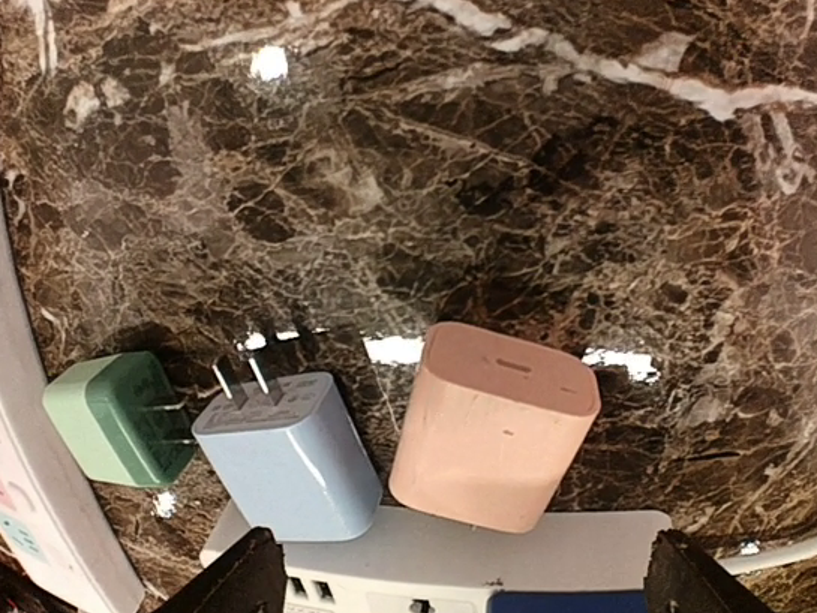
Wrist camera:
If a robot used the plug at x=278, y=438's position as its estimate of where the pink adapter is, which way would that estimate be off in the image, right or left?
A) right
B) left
B)
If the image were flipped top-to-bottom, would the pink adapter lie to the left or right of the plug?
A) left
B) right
B)
